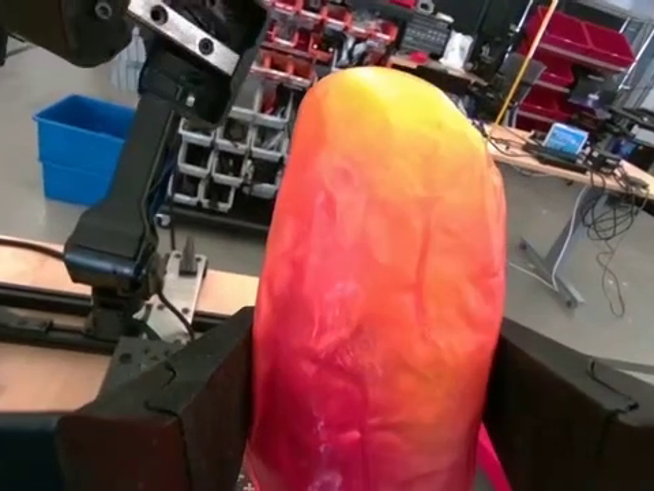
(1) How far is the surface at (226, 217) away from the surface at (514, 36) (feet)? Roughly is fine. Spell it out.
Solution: thirteen feet
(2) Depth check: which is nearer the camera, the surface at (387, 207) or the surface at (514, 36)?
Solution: the surface at (387, 207)
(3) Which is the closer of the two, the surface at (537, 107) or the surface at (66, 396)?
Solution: the surface at (66, 396)
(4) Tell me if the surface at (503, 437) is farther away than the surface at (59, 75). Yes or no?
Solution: no
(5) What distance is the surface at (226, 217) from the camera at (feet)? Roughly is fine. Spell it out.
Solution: eight feet
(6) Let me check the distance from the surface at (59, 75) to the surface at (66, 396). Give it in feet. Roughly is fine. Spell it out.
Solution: fourteen feet
